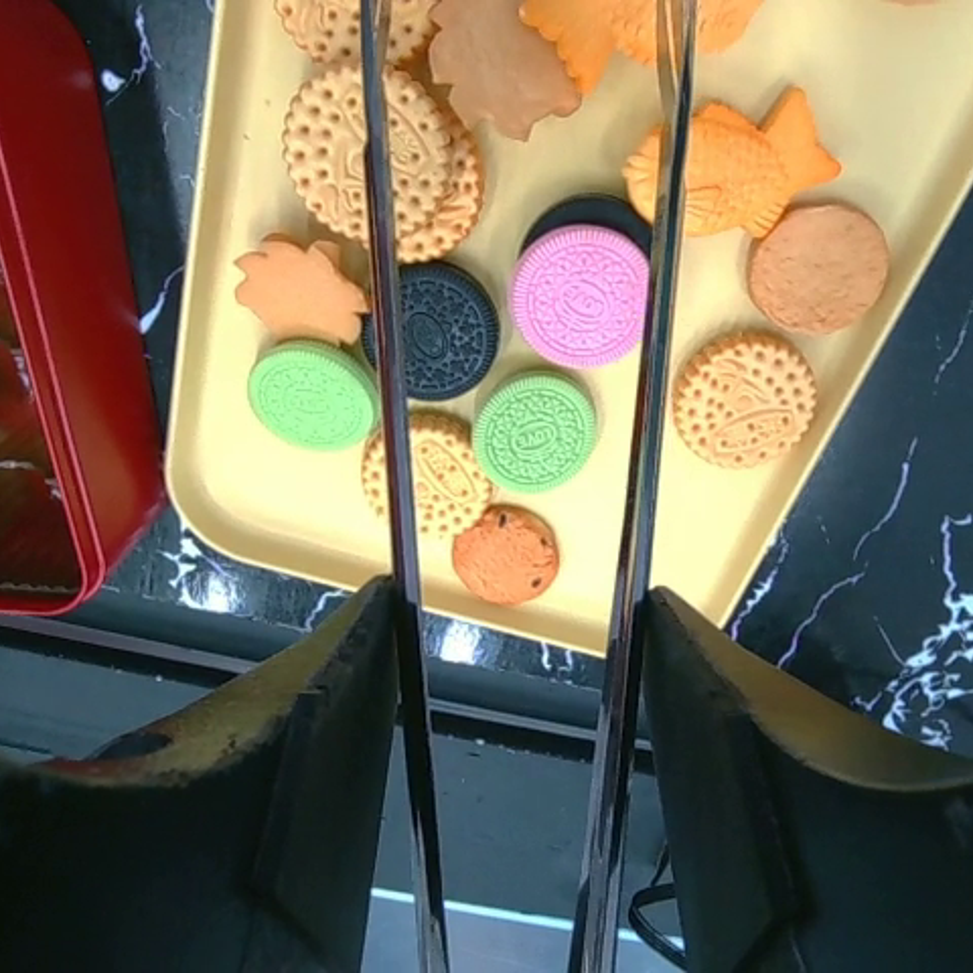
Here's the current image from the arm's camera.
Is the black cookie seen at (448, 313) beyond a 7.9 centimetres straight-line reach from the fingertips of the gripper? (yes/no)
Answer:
Yes.
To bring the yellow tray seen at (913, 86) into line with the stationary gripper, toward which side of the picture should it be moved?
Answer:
Left.
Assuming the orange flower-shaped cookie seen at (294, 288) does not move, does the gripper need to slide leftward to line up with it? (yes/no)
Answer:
Yes.
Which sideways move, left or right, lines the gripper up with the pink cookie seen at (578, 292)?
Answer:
Right.
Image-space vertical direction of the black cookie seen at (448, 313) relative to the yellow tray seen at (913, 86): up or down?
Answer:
Down.
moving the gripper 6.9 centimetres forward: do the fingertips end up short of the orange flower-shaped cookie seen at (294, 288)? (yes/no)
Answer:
Yes.
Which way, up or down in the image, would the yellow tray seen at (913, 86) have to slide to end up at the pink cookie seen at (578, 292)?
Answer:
Down.
